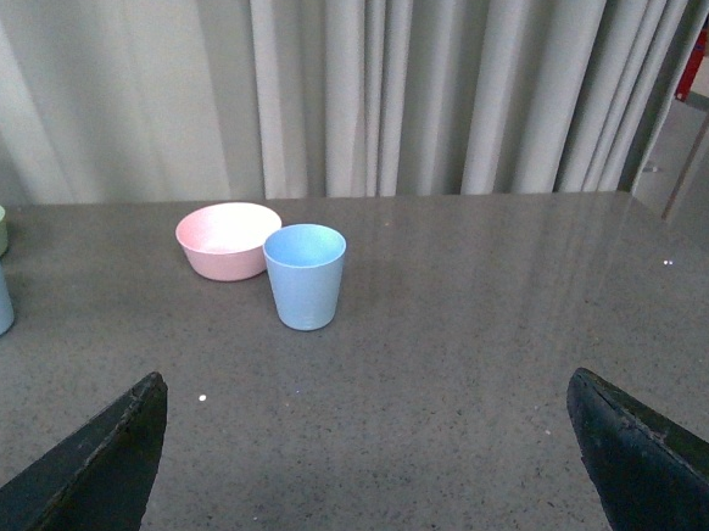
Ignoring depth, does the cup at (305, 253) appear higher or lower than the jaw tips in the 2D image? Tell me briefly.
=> The cup at (305, 253) is higher in the 2D image.
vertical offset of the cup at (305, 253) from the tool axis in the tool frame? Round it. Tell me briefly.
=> It's 16 centimetres down in the gripper's frame.
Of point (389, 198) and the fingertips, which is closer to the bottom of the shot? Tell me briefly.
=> The fingertips are nearer the bottom of the shot than point (389, 198).
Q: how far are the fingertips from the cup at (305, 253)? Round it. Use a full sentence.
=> The Euclidean distance from the gripper fingertips to the cup at (305, 253) is 39 centimetres.
